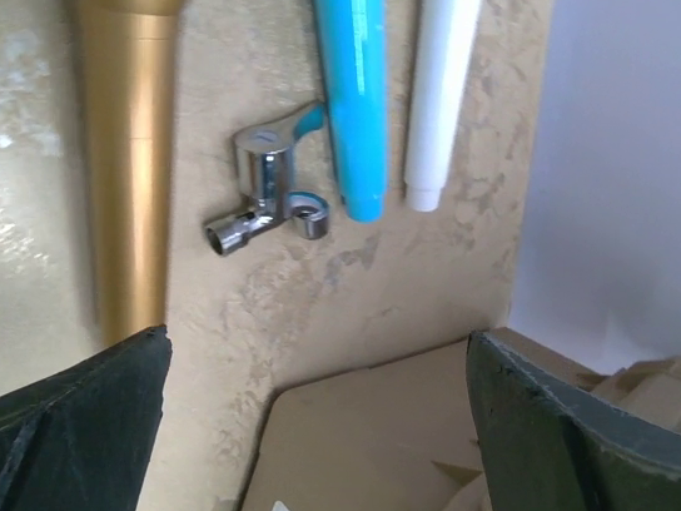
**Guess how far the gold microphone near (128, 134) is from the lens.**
0.205 m from the camera.

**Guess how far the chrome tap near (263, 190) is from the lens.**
0.283 m from the camera.

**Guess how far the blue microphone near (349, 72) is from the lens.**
0.281 m from the camera.

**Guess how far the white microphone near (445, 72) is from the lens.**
0.339 m from the camera.

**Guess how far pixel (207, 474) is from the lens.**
0.390 m from the camera.

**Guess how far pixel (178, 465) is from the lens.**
0.363 m from the camera.

